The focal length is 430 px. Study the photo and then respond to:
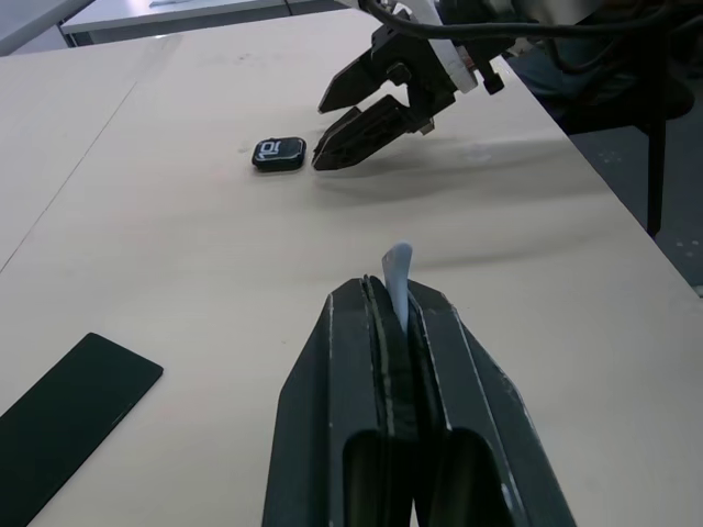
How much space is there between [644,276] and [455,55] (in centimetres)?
15.6

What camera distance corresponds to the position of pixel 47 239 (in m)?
0.287

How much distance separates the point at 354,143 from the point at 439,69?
0.228 ft

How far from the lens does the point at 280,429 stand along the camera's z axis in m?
0.061

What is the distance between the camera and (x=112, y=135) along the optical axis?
38.8 cm

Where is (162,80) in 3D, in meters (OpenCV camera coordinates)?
(-0.206, -0.197, 0.471)

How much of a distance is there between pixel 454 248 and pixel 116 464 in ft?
0.618

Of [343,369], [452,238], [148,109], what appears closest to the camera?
[343,369]

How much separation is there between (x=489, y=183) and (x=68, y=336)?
10.19 inches

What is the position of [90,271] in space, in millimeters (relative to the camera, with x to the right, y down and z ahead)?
(-157, 7, 259)

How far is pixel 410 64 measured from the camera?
25.1 centimetres

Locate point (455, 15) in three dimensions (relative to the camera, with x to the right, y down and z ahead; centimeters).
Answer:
(6.1, -13.9, 24.4)

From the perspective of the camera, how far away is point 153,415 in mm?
187

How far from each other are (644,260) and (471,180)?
0.355 ft

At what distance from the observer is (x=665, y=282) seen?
8.17 inches

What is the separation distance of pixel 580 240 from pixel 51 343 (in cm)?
28.7

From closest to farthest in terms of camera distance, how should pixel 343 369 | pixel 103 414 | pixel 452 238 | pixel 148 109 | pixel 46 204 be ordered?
pixel 343 369 → pixel 103 414 → pixel 452 238 → pixel 46 204 → pixel 148 109

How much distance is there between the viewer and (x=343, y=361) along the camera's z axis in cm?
6.4

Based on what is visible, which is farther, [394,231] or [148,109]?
[148,109]

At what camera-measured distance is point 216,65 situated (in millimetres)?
485

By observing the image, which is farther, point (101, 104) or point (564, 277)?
point (101, 104)

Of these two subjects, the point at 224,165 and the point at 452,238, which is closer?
the point at 452,238

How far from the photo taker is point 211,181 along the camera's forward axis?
1.033ft
